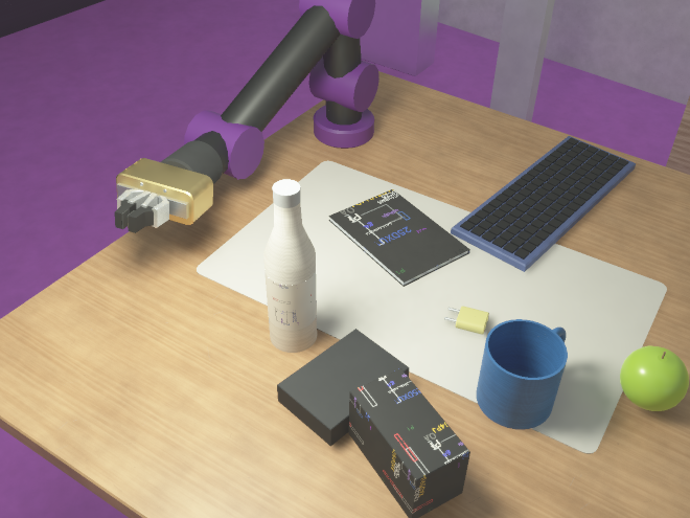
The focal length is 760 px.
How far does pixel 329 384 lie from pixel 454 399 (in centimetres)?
15.2

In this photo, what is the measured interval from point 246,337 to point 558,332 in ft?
1.275

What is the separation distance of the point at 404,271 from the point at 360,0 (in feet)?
1.382

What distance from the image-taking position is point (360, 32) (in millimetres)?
1187

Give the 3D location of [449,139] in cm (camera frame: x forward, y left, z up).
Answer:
(134.6, -18.5, 21.1)

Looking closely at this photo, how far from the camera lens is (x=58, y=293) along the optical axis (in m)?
1.038

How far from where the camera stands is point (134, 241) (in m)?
1.123

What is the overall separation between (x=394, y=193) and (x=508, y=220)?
0.608 feet

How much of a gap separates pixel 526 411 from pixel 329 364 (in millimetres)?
233

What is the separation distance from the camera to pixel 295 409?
2.869ft

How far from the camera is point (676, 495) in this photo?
2.645 feet

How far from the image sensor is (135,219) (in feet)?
3.119

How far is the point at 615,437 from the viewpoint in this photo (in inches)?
33.98

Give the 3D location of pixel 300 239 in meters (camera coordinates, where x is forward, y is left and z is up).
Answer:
(0.861, 0.050, 0.022)

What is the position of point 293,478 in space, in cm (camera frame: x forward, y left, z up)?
(82.2, 5.5, -23.6)

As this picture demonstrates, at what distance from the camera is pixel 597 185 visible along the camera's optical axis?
121.3 cm

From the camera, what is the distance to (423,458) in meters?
0.753
